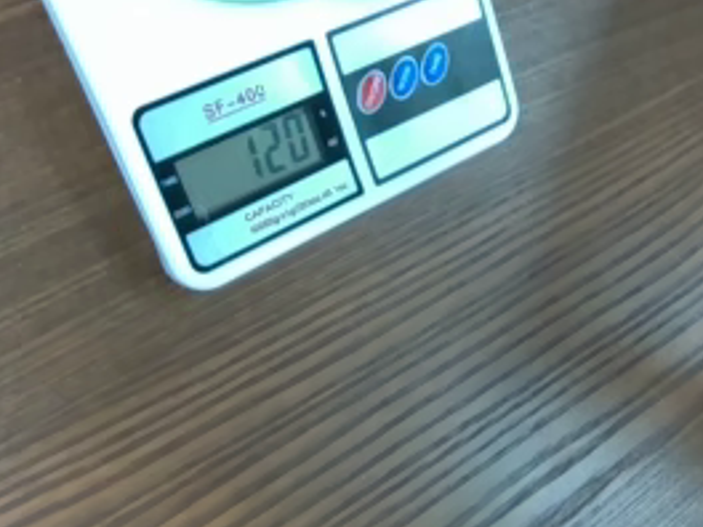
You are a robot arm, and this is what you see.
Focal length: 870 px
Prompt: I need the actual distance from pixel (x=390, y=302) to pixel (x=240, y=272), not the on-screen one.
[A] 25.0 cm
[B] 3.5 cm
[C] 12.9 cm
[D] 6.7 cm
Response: [D]

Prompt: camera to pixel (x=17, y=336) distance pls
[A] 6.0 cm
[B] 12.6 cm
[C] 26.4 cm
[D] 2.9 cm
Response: [C]

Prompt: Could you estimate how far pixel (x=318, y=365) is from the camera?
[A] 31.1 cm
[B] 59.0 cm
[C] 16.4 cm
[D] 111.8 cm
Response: [A]

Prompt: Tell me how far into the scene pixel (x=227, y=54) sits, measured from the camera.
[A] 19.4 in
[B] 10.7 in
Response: [B]

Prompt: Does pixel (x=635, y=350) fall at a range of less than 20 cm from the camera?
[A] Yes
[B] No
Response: [B]

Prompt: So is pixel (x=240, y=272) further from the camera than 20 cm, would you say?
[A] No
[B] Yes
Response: [B]

